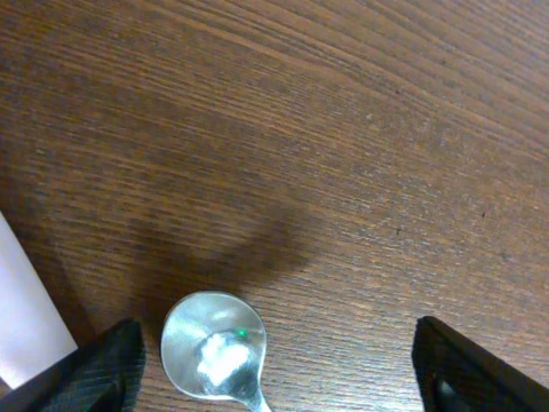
[request] Which way is the shiny metal spoon at (213, 339), left or right of the gripper jaws?
[reply] Left
